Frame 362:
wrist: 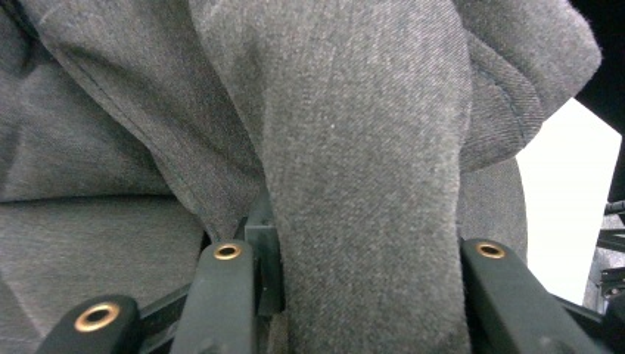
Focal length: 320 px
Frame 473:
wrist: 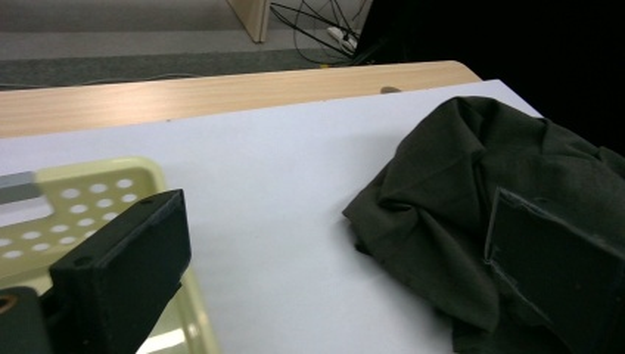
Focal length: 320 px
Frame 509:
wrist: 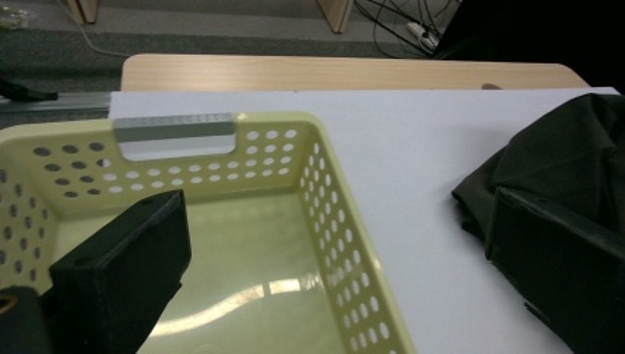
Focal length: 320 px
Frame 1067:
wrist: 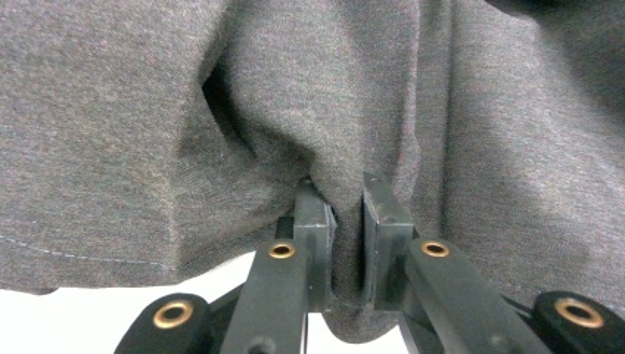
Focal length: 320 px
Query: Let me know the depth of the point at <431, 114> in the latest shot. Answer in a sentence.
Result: From where the picture was taken, the point at <431, 114> in the latest shot is about 15.6 centimetres away.
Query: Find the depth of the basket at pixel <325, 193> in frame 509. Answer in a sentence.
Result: The distance from the camera to the basket at pixel <325, 193> in frame 509 is 24.3 centimetres.
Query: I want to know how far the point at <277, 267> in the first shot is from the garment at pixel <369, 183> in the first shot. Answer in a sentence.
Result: As the crow flies, the point at <277, 267> in the first shot to the garment at pixel <369, 183> in the first shot is 3.3 centimetres.
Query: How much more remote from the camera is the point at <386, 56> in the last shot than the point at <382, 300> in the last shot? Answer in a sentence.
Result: The depth of the point at <386, 56> in the last shot exceeds that of the point at <382, 300> in the last shot by 5.2 centimetres.
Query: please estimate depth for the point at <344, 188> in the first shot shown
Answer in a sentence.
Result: The range from the camera to the point at <344, 188> in the first shot shown is 6.5 centimetres.
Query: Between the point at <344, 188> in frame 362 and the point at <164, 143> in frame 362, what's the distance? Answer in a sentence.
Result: A string stretched from the point at <344, 188> in frame 362 to the point at <164, 143> in frame 362 would measure 7.6 centimetres.
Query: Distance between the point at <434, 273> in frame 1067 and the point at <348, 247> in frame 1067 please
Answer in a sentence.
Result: A string stretched from the point at <434, 273> in frame 1067 to the point at <348, 247> in frame 1067 would measure 3.0 centimetres.
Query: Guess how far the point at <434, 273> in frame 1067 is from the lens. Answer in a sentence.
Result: Along the camera's viewing axis, the point at <434, 273> in frame 1067 is 6.4 centimetres out.
